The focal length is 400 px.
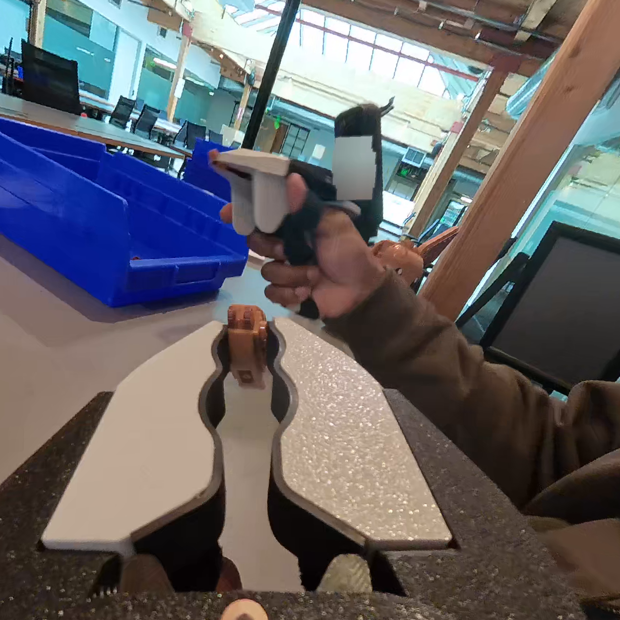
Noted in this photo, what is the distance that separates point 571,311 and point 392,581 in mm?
999

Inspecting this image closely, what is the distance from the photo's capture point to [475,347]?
0.435 metres

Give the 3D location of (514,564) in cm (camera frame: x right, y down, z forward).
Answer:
(3.0, 3.9, 6.2)

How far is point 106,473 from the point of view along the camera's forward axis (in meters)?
0.066

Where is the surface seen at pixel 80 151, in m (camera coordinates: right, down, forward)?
(-0.326, -0.220, 0.545)

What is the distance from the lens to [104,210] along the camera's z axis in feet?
1.064

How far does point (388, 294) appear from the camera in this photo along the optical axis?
15.68 inches

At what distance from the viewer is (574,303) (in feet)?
3.006

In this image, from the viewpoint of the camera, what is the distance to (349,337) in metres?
0.416

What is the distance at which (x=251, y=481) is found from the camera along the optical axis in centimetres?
23.3

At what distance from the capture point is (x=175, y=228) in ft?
1.779

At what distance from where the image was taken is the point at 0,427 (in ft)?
0.608

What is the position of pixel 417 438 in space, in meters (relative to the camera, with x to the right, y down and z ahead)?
(0.021, 0.027, 0.084)
